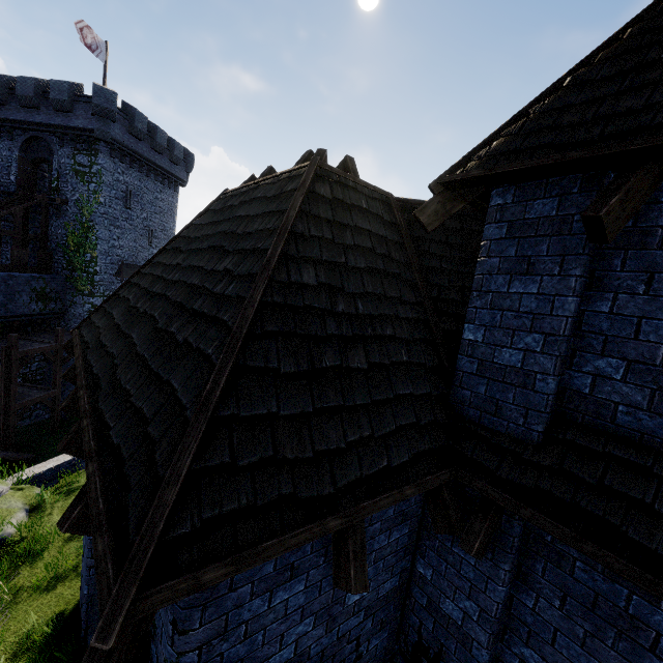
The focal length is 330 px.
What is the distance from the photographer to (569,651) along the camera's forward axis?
3059mm

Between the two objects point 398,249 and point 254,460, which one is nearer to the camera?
point 254,460

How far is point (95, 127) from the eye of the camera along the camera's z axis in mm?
22594

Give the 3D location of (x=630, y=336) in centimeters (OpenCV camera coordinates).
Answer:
(254, 4, 282)

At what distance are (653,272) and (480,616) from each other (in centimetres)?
373

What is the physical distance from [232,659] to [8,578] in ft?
28.3

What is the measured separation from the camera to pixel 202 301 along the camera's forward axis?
3434 millimetres

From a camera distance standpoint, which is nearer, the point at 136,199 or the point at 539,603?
the point at 539,603

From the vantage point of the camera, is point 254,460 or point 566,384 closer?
point 254,460

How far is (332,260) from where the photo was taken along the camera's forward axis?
3557 mm

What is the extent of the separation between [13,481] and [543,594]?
14.7m

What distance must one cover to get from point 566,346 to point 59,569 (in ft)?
37.6

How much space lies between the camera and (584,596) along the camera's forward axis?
2.99m

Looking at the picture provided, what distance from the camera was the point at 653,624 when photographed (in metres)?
2.64

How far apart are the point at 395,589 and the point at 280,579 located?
6.98 ft

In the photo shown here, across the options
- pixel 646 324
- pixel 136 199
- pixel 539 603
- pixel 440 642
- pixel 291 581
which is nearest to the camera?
pixel 646 324

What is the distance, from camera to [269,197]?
437 cm

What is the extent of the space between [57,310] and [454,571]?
3001 cm

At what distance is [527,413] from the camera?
3.21 m

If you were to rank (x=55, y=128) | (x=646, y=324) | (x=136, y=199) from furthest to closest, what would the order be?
(x=136, y=199), (x=55, y=128), (x=646, y=324)

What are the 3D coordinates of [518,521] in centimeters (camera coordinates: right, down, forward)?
(184, 187, 326)

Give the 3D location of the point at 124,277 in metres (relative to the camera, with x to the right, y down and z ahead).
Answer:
(-16.55, -4.36, 26.55)

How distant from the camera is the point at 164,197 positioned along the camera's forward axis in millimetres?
30781
